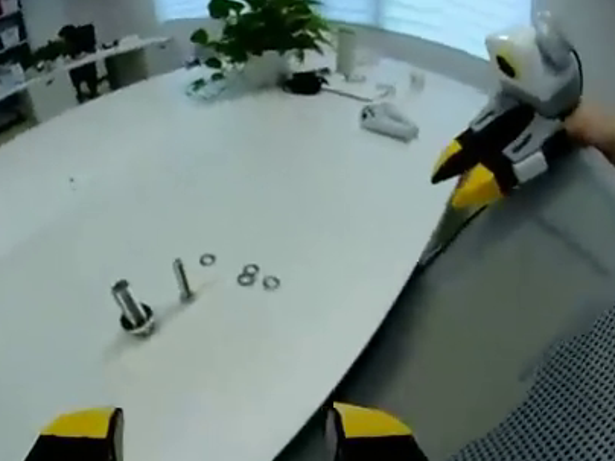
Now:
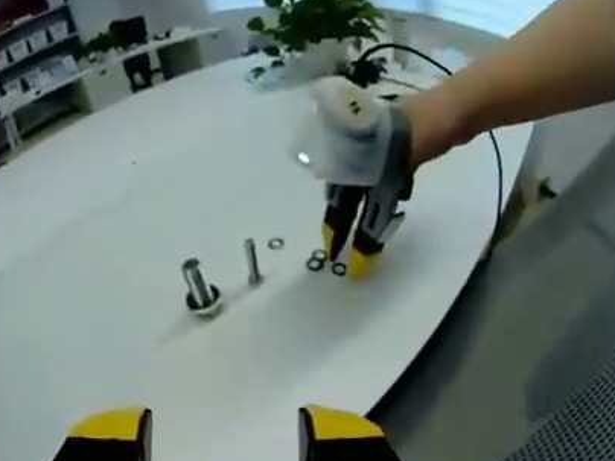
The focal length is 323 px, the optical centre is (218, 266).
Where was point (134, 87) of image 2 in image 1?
[80, 96]
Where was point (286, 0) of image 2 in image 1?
[232, 12]
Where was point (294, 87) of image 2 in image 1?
[235, 99]
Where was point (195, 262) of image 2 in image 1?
[125, 283]
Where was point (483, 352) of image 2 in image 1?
[418, 357]
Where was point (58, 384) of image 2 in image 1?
[8, 404]
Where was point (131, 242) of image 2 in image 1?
[71, 261]
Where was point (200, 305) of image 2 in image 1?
[133, 324]
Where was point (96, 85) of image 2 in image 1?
[42, 96]
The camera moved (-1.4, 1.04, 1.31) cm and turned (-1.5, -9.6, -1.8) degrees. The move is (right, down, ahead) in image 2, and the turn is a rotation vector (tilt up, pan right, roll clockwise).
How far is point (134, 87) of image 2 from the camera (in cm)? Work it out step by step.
Match in image 1: (80, 96)
Lens distortion: too large to triangulate
Depth by eye: about 350.5 cm
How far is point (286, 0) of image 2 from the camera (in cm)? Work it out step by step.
Match in image 1: (232, 12)
Lens distortion: too large to triangulate
Depth by eye: about 73.1 cm
